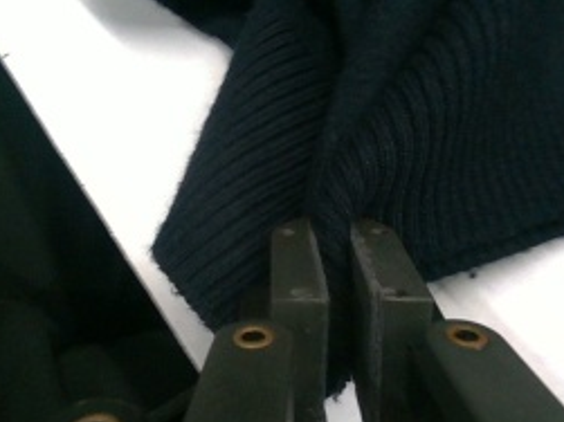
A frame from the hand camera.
The depth at pixel (x=1, y=16) is 195 millimeters.
The distance from the camera to pixel (x=484, y=286) is 138 millimeters.
The distance between the lens and pixel (x=387, y=380) is 77 millimeters.
Out of pixel (x=12, y=48) and pixel (x=64, y=239), the one further from the camera is pixel (x=64, y=239).
The distance separating pixel (x=64, y=239) and pixel (x=484, y=286) is roughly 225 millimeters.
Measured from the camera, pixel (x=290, y=191) is 127 millimeters away.
The estimated depth of pixel (x=113, y=324) from the camera is 284 millimeters.
